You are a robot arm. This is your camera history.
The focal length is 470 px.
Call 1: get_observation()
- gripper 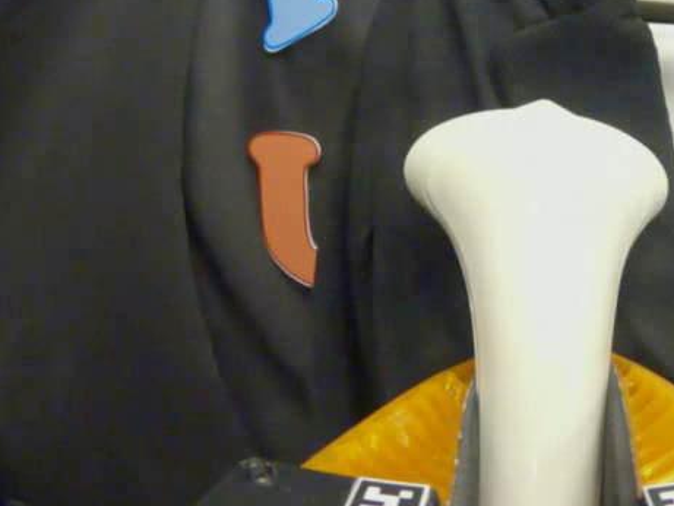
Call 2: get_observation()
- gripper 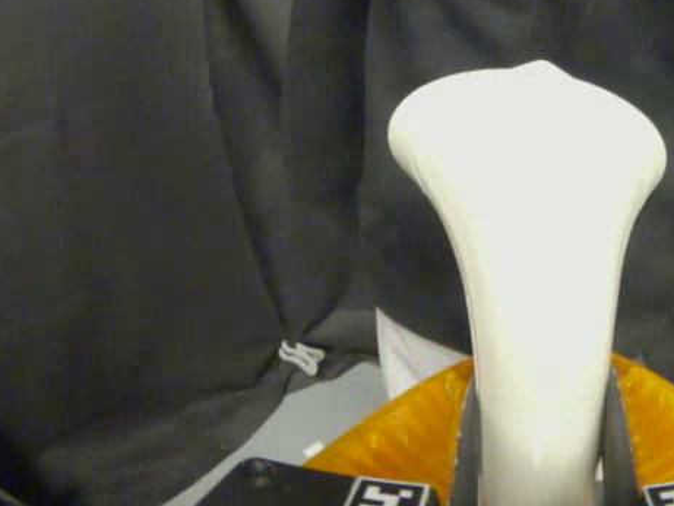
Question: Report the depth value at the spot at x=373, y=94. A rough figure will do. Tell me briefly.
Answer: Roughly 9 in.

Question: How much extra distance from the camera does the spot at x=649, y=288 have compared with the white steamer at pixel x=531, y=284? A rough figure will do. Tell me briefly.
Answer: Something like 3 in.

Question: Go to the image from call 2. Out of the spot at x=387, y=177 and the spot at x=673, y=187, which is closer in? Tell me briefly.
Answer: Closer: the spot at x=673, y=187

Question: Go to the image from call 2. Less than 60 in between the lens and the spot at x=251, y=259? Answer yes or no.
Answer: yes

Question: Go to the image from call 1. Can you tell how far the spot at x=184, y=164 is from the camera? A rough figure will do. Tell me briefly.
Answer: About 34 in.

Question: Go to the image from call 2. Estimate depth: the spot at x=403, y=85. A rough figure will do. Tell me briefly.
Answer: Maybe 8 in.

